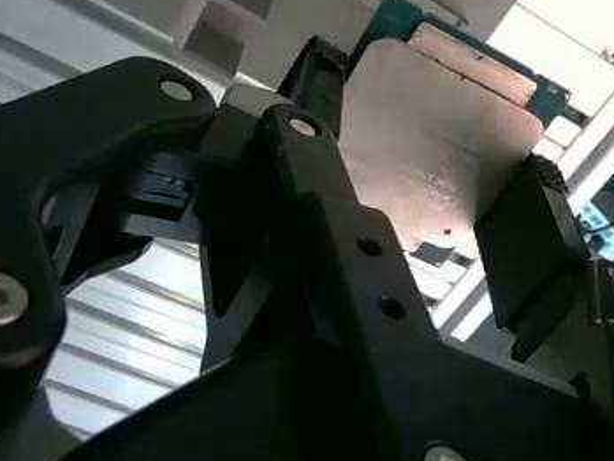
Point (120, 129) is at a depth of 4 in.
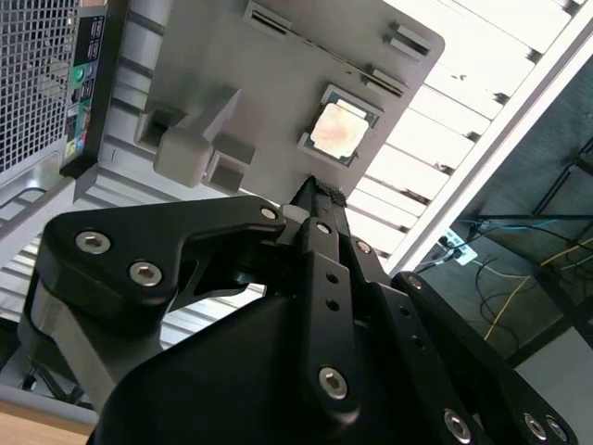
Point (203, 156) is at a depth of 9 in.
